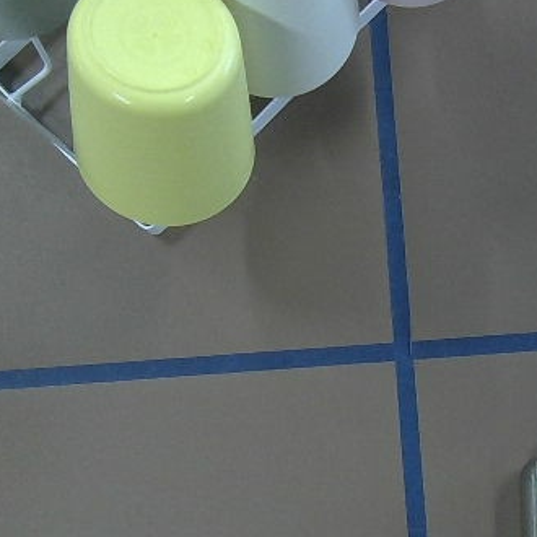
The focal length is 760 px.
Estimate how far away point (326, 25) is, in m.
0.30
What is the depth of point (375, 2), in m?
0.41
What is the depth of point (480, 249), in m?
0.41
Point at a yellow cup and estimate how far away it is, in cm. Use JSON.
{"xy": [157, 69], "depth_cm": 25.2}
